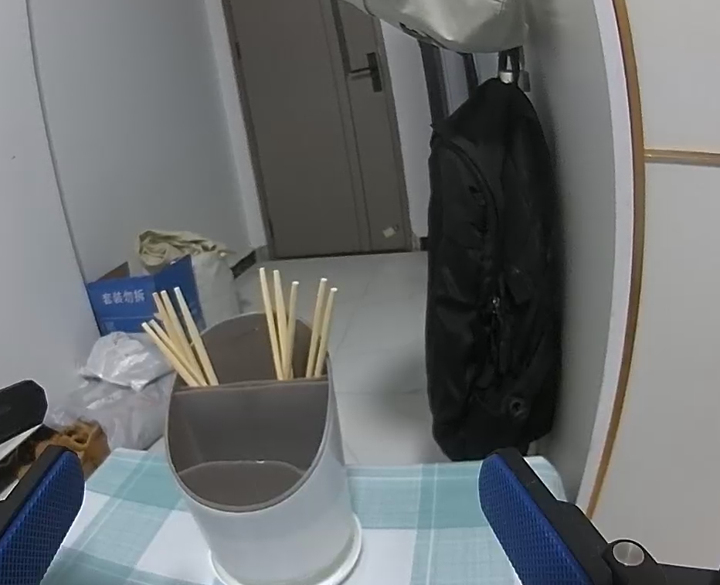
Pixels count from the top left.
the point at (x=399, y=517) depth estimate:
0.350 metres
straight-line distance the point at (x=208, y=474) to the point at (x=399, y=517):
0.166 metres
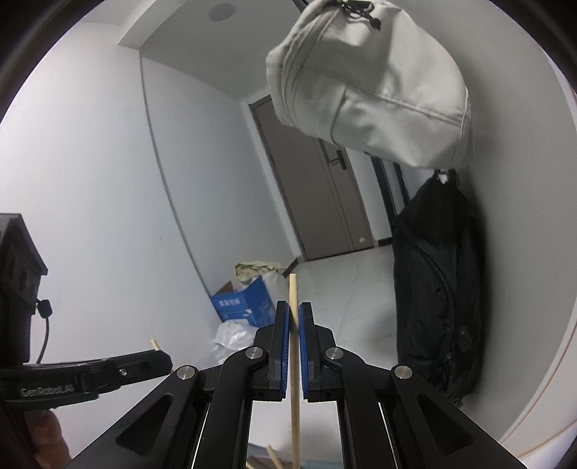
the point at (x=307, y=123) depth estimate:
0.218 metres
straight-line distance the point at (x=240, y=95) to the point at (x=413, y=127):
2.691 metres
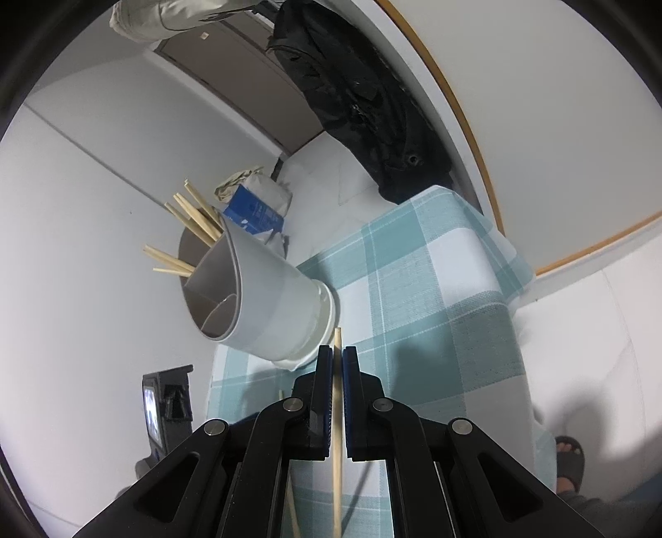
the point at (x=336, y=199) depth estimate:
1.290 metres
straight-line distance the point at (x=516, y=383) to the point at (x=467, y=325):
0.062 metres
